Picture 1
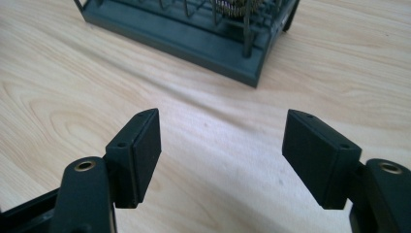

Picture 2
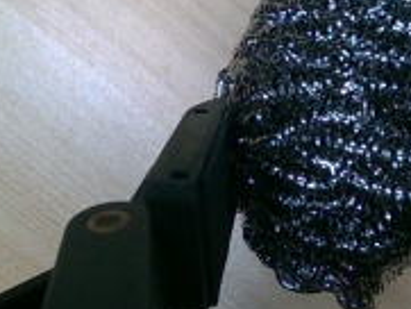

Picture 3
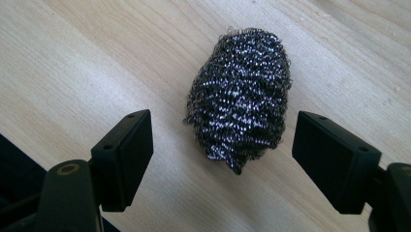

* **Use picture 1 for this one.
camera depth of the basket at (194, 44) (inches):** 8.0
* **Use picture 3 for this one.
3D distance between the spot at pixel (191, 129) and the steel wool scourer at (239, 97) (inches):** 2.3
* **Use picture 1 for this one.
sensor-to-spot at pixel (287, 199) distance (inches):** 5.6
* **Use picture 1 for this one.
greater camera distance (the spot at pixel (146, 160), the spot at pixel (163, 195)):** spot at pixel (163, 195)
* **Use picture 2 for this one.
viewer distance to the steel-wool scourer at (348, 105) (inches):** 2.7
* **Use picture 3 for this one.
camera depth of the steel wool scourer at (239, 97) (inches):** 3.6
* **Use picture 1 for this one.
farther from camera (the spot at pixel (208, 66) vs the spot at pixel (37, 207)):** spot at pixel (208, 66)
